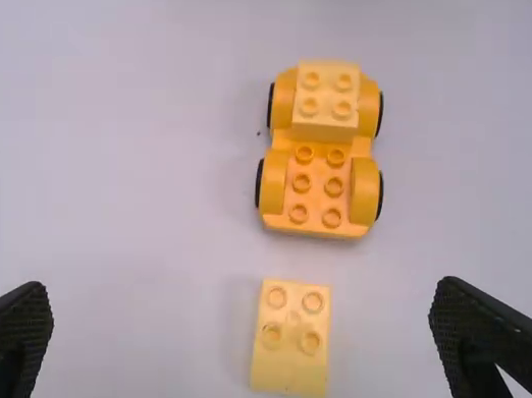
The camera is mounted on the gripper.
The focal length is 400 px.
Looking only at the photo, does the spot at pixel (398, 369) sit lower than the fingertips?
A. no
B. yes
B.
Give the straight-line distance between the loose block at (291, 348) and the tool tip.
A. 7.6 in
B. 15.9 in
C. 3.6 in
C.
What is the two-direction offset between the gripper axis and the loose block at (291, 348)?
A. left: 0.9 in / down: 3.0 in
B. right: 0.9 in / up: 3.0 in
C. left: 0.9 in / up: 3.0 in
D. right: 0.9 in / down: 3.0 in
D.
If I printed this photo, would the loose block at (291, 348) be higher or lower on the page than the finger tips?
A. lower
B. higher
A.
